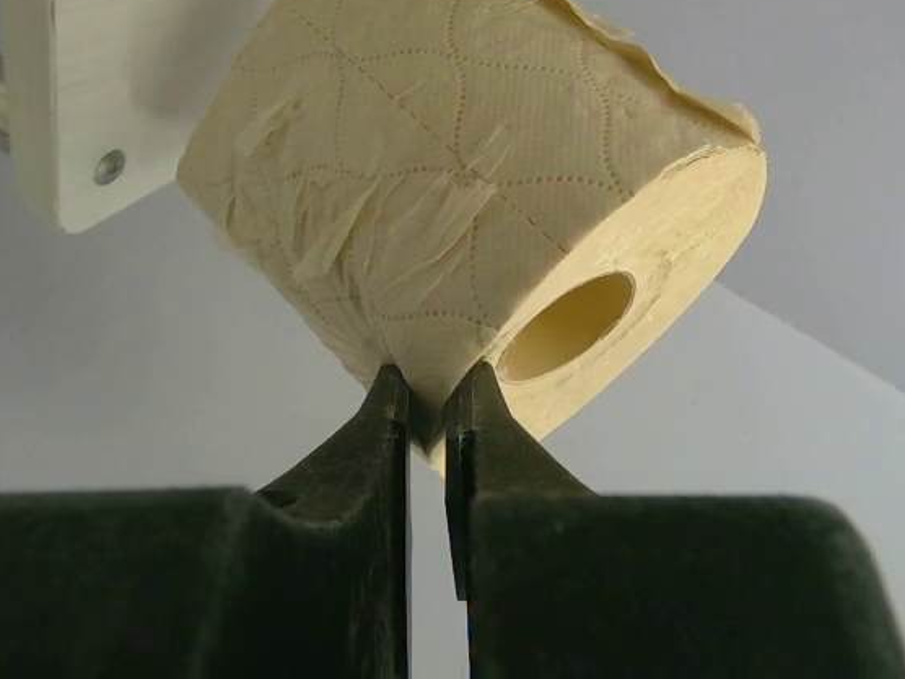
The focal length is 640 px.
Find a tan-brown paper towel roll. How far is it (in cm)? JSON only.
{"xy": [456, 170], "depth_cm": 12.0}
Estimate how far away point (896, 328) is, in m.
0.465
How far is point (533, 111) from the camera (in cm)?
12.0
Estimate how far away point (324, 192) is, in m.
0.128
